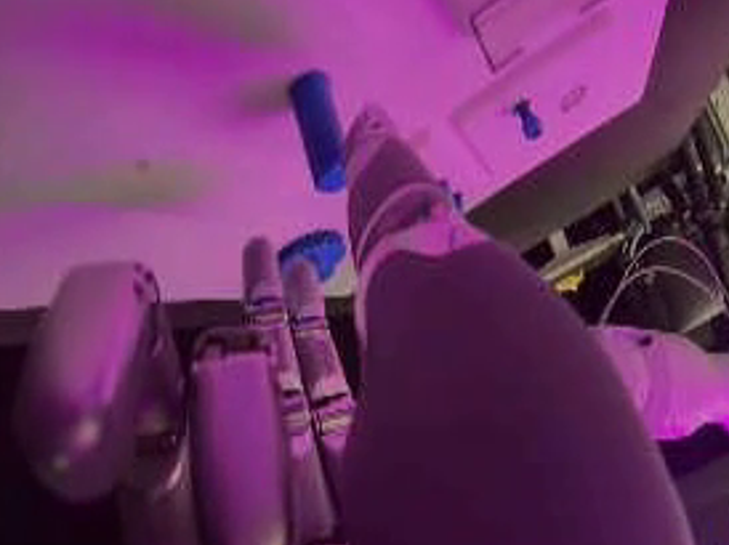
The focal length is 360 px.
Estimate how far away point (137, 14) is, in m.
0.076
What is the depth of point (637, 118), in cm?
32.4
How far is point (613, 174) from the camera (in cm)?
48.2
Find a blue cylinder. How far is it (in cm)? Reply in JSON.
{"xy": [309, 91], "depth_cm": 12.5}
